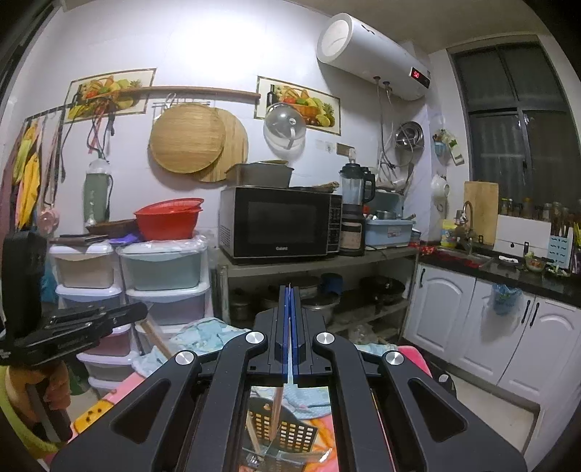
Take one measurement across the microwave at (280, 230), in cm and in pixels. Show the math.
True size: about 26.7 cm
Edge pixels: (280, 188), (280, 260)
Size in pixels = 260 - 188 = 72 px
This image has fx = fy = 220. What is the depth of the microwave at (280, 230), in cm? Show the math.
Distance = focal length * true size / size in pixels = 220 * 26.7 / 72 = 81.6 cm
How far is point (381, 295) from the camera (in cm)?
122.1
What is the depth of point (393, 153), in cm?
153.9
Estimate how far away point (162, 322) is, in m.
0.743
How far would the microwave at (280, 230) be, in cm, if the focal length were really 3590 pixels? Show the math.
Distance = focal length * true size / size in pixels = 3590 * 26.7 / 72 = 1331.3 cm
